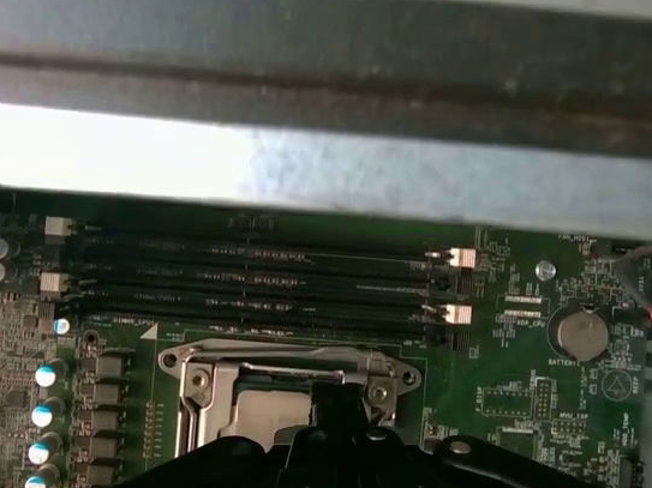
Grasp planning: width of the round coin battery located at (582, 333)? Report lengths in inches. 0.9 in
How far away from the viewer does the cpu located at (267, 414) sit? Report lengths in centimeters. 17.9 cm
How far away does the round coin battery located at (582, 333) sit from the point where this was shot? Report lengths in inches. 7.2 in
